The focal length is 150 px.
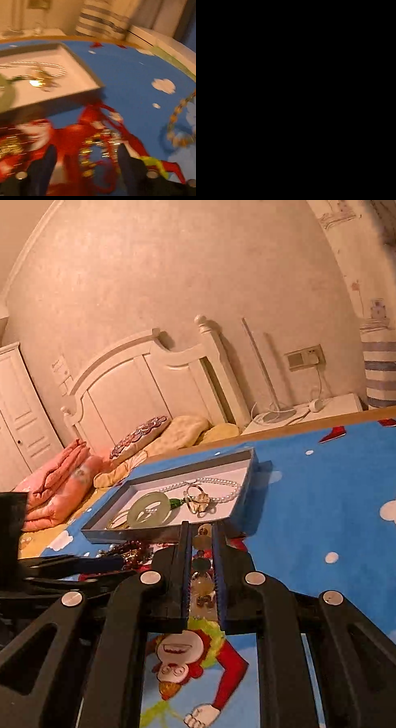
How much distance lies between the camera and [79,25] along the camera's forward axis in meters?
0.814

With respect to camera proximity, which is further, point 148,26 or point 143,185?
point 148,26

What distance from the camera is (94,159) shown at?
154 mm

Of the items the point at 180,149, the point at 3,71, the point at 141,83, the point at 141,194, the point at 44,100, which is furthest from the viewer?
the point at 141,83

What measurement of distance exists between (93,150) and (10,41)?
14.15 inches

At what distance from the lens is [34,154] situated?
13.6 centimetres

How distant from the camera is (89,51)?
0.372 m

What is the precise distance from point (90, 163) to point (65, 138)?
0.042m

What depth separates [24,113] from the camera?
0.155 meters

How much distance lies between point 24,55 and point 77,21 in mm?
934

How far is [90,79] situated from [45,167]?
176mm

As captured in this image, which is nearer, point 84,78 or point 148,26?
point 84,78

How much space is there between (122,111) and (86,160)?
0.106 m

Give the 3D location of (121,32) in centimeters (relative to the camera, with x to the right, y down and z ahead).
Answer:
(11.4, -31.3, 63.6)

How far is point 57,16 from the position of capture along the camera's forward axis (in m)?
0.947

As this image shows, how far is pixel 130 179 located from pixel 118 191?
7.5 centimetres

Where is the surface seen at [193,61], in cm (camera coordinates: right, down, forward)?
(36.7, -15.0, 46.0)

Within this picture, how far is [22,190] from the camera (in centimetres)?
5.7

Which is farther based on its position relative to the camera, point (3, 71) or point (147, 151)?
point (3, 71)

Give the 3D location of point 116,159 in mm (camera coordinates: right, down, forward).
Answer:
(22, 72, 161)

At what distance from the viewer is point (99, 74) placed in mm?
296

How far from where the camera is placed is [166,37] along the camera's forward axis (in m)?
0.732

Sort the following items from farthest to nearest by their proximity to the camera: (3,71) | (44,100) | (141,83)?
(141,83)
(3,71)
(44,100)
